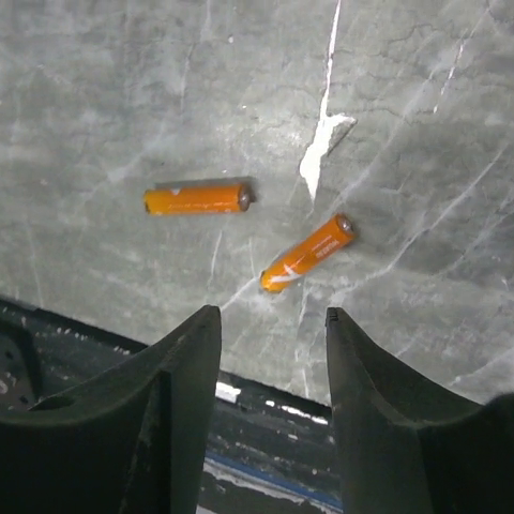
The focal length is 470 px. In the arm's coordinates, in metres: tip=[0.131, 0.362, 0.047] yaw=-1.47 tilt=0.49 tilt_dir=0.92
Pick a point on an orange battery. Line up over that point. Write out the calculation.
Orange battery: at (335, 235)
Going straight down, the gripper lands at: (303, 266)
Offset right in the image: about 0.010 m
Offset up in the image: about 0.014 m
Image right, in the arm's axes = (cos(yaw), sin(yaw)) = (cos(-1.47), sin(-1.47)) = (0.101, -0.995)
Image up, in the arm's axes = (-sin(yaw), cos(yaw)) = (0.995, 0.101)
Move = offset right * image right + offset up * image up = 0.010 * (0.101, -0.995) + 0.014 * (0.995, 0.101) = (0.015, -0.009) m
New position = tip + move = (0.131, 0.362) + (0.015, -0.009) = (0.146, 0.353) m
Distance to move = sqrt(0.015^2 + (-0.009)^2) = 0.017 m
Already lined up (within 0.02 m)? 0.017 < 0.02, so yes
